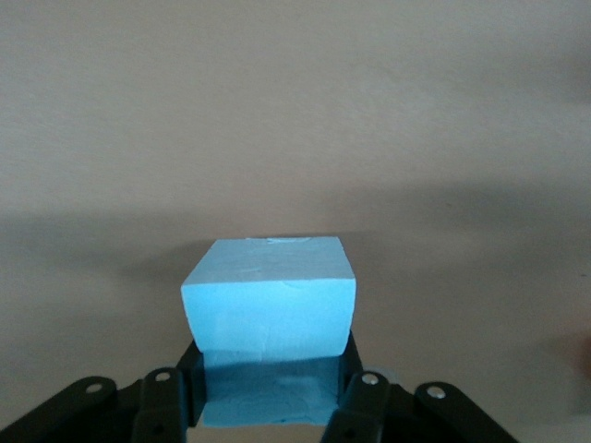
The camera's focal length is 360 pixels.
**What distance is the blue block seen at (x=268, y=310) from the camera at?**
125 millimetres

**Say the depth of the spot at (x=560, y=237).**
242 millimetres

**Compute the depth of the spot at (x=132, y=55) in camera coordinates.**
190 millimetres

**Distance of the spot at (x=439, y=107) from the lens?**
218 millimetres

